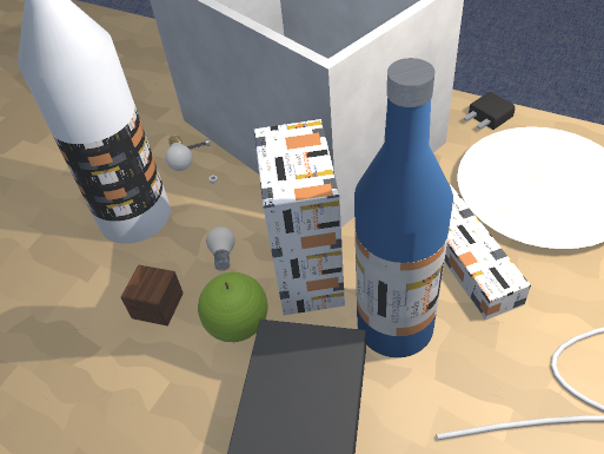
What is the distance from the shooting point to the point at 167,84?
91.4 centimetres

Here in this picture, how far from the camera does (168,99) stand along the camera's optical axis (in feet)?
2.916

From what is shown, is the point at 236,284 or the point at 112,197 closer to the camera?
the point at 236,284

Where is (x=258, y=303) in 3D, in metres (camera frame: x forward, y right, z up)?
(0.585, -0.042, -0.073)

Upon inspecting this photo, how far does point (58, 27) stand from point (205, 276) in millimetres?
291

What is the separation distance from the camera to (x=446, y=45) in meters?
0.656

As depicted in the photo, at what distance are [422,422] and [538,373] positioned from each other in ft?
0.395

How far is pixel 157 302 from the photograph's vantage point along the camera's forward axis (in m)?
0.603

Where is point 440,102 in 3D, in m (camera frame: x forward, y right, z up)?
(0.714, 0.163, 0.147)

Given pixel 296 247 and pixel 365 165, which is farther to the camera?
pixel 365 165

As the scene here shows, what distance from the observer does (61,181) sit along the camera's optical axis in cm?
79.2

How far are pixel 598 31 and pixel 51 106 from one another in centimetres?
230.0

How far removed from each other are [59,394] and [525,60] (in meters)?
2.087

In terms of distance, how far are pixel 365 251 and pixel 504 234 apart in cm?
23.6

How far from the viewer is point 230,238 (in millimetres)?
673

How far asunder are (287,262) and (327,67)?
0.179 m

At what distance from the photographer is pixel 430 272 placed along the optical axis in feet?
1.632

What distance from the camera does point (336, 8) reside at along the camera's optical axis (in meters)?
0.770

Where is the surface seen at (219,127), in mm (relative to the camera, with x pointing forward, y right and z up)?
(778, -106, 127)

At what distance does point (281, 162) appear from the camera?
53.8cm
